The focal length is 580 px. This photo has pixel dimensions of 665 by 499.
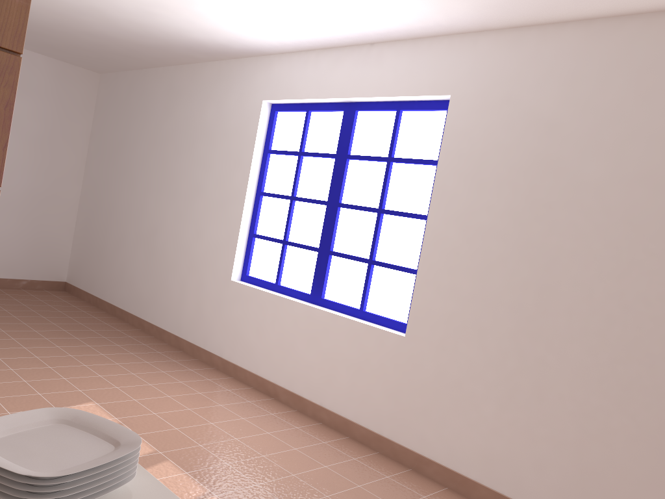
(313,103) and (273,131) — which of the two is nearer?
(313,103)

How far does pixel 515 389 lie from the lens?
2.91 metres

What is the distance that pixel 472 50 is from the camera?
327cm

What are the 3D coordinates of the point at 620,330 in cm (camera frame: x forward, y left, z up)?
(261, -130, -37)

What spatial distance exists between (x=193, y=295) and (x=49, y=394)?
5.38 feet

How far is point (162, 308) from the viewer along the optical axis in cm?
519

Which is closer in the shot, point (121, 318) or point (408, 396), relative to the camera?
point (408, 396)

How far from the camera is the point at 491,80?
10.4 ft

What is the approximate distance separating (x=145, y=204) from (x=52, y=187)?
1522 millimetres

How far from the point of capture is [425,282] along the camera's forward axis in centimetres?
333

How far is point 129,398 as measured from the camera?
3.56 metres

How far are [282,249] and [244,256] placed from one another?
445 millimetres

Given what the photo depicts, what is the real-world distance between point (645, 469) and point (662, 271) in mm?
859

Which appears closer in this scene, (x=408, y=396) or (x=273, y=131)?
(x=408, y=396)

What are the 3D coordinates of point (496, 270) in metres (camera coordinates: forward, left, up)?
(3.04, -0.87, -0.11)

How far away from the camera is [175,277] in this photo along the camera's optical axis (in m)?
5.10

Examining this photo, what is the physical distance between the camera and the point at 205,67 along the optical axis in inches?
200

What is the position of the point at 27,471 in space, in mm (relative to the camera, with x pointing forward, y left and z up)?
(782, 414, -301)

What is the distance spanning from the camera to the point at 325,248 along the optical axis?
4027mm

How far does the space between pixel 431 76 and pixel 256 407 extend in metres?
2.38

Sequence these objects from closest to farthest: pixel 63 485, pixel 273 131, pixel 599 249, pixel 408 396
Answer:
pixel 63 485
pixel 599 249
pixel 408 396
pixel 273 131

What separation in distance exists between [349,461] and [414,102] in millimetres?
2190

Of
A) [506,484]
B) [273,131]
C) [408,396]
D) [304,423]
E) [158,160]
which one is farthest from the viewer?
[158,160]
